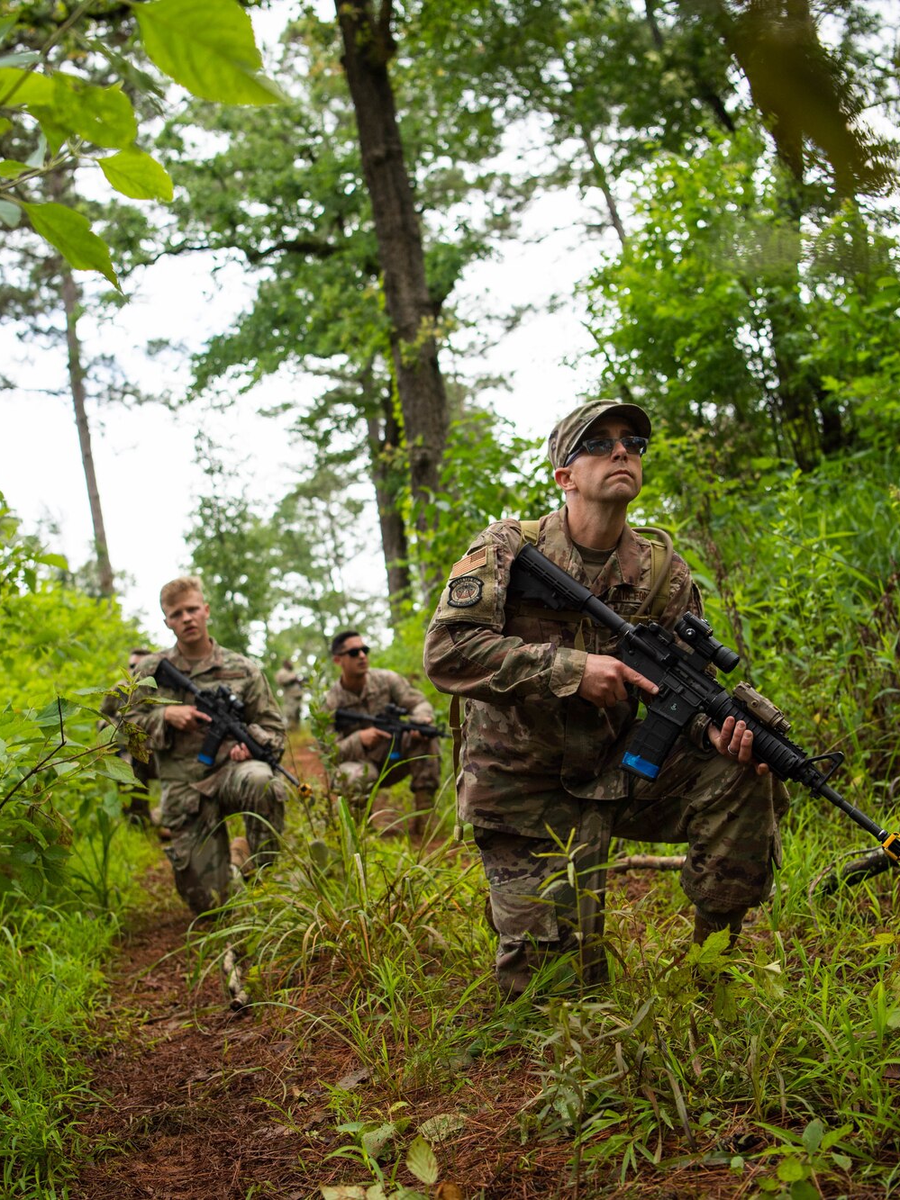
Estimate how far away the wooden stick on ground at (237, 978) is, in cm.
402.3
